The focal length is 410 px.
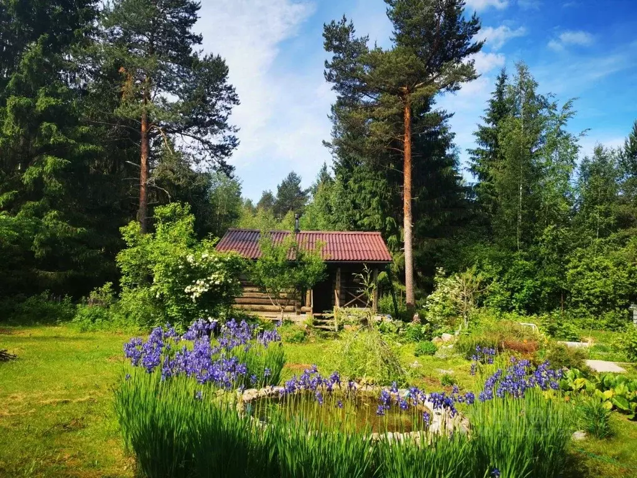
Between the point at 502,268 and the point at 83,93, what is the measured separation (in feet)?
73.7

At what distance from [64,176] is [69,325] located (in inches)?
285

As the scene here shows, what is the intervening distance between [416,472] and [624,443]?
4132 mm

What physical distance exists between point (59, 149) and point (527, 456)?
66.8ft

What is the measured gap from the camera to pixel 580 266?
19141 millimetres

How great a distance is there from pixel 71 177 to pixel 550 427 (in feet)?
65.8

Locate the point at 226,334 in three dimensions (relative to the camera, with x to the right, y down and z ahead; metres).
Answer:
(-1.35, 1.41, 5.99)

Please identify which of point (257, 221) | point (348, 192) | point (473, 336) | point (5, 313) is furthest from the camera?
point (257, 221)

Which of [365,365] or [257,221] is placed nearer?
[365,365]

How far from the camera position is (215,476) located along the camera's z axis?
3.09 meters

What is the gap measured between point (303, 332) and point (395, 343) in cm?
541

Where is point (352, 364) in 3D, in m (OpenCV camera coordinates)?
(0.53, 1.97, 6.38)

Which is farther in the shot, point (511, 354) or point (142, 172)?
point (142, 172)

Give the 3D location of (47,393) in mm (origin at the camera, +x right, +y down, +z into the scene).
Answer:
(-4402, 2512, 6605)

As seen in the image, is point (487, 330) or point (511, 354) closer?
point (511, 354)

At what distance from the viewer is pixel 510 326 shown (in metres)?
10.6

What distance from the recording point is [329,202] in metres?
32.6

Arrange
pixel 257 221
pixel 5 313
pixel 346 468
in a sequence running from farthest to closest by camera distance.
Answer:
1. pixel 257 221
2. pixel 5 313
3. pixel 346 468

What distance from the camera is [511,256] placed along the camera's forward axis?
2002cm

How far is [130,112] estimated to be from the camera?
58.9 ft

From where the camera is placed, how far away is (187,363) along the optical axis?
453cm

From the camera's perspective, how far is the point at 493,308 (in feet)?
55.7

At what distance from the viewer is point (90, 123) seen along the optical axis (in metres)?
20.0
